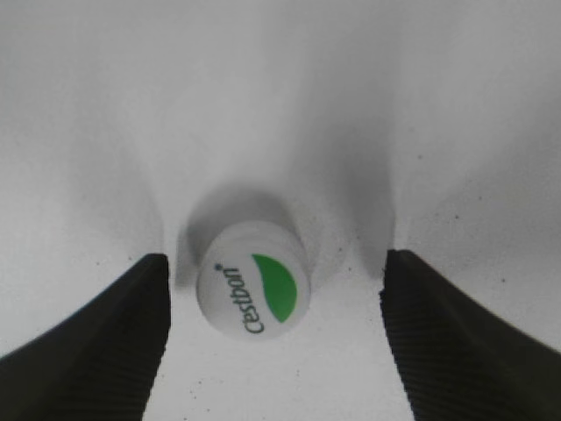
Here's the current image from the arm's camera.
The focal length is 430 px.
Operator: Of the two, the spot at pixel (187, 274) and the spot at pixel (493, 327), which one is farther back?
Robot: spot at pixel (187, 274)
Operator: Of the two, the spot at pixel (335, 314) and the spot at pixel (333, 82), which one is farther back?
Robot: spot at pixel (335, 314)
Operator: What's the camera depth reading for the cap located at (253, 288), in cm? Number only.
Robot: 10.9
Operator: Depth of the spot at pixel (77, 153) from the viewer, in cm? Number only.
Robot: 11.2
